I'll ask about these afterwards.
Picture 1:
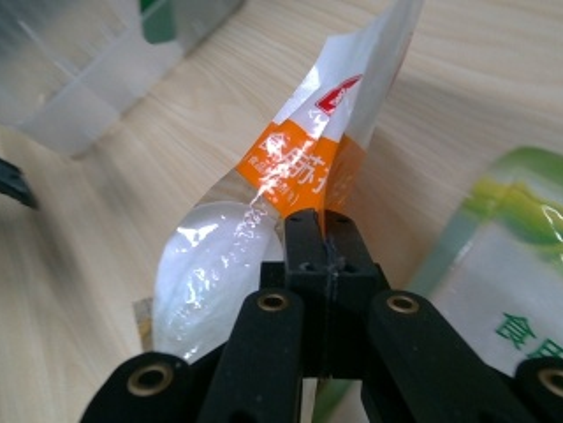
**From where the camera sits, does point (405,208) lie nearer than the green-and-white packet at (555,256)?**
no

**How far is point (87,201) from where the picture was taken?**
about 291 millimetres

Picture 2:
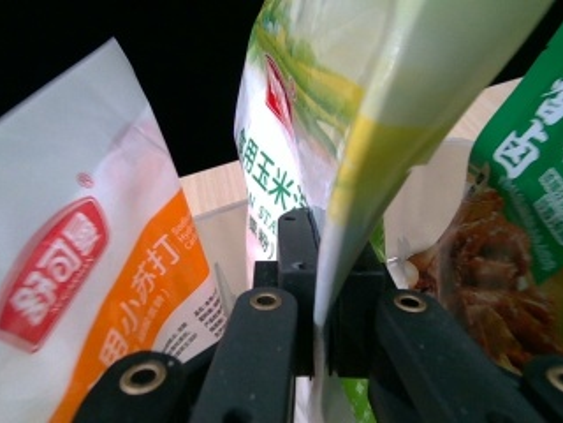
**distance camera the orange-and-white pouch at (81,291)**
about 113 millimetres

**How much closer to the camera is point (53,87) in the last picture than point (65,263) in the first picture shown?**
146 millimetres

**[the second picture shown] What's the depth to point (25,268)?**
about 95 millimetres

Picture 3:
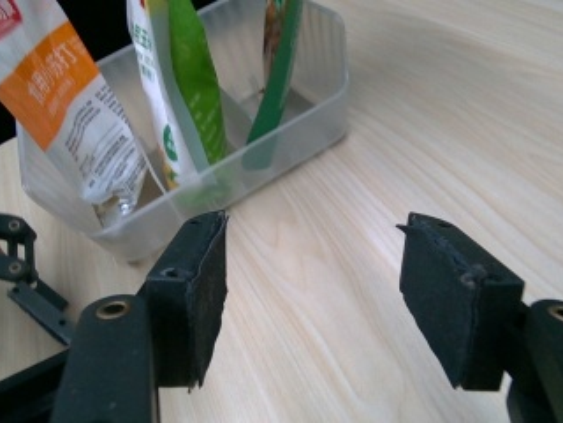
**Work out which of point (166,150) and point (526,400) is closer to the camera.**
point (526,400)

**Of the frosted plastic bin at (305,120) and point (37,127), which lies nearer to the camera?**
point (37,127)

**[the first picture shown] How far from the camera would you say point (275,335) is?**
about 62 millimetres

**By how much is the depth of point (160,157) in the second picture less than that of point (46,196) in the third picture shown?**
82 millimetres

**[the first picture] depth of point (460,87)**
about 213 millimetres

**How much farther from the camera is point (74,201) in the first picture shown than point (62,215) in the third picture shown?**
48 millimetres

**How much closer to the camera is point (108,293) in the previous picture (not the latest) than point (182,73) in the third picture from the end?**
198 millimetres

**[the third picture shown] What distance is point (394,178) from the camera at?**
about 285 millimetres

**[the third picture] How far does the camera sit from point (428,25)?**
about 401 millimetres

